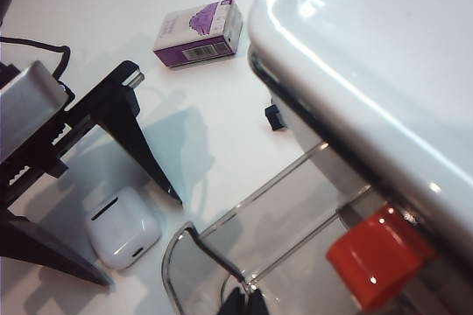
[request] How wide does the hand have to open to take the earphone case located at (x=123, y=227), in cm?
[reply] around 4.3 cm
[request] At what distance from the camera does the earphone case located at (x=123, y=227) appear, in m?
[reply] around 0.264 m
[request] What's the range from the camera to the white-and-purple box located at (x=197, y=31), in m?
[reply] around 0.361 m
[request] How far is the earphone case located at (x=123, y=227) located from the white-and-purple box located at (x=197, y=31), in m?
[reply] around 0.187 m
